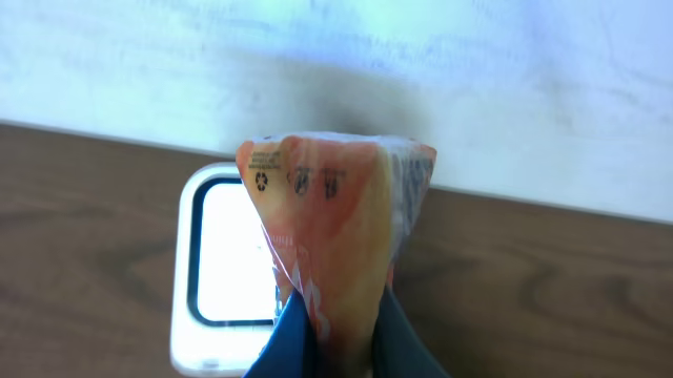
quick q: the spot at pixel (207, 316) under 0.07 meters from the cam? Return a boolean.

False

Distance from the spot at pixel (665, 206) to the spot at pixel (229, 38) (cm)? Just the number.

39.7

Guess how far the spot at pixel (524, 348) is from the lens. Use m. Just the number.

0.272

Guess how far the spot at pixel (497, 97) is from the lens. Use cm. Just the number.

19.5

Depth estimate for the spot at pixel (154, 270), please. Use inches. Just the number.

9.7

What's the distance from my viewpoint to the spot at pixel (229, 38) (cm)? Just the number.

16.8

